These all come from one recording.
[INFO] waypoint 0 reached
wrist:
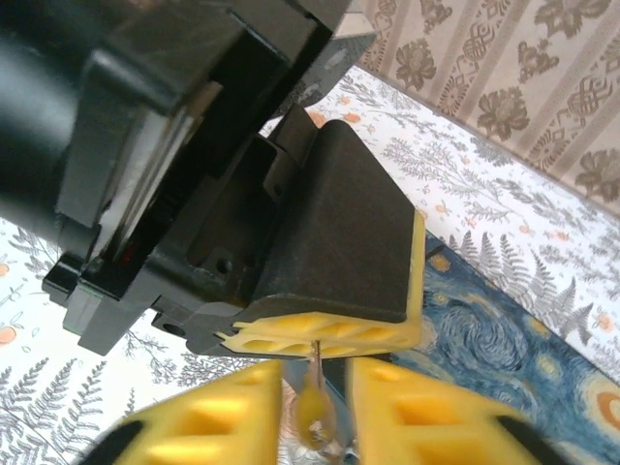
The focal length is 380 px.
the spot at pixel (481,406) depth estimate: 2.6 inches
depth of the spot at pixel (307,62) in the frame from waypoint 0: 3.0 inches
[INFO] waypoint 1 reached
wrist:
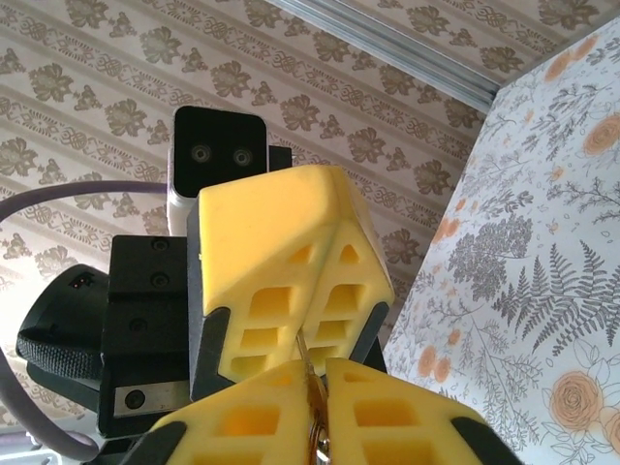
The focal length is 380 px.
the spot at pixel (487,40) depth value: 23.1 inches
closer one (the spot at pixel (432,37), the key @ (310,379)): The key @ (310,379)
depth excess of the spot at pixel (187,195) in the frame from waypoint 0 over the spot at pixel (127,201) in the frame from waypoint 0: 0.9 inches
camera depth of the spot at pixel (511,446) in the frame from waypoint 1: 11.5 inches
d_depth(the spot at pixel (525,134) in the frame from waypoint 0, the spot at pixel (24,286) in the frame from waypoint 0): 7.7 inches
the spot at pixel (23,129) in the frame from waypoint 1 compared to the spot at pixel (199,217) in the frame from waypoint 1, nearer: The spot at pixel (199,217) in the frame from waypoint 1
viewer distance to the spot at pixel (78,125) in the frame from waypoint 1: 25.7 inches
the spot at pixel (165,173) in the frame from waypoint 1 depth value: 26.2 inches
